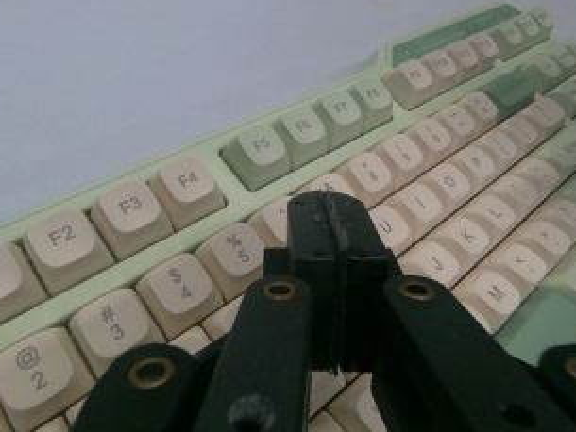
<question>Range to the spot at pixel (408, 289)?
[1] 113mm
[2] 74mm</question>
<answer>2</answer>
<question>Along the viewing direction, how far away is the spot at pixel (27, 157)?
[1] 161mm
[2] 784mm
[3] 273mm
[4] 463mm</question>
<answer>1</answer>
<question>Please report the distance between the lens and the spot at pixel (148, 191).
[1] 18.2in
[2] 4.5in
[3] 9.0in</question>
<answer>2</answer>
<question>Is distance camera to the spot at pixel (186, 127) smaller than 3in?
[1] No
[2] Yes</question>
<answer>1</answer>
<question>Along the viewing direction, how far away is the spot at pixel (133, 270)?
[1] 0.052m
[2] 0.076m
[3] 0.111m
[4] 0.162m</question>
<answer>3</answer>
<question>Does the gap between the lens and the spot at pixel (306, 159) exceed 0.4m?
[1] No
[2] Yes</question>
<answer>1</answer>
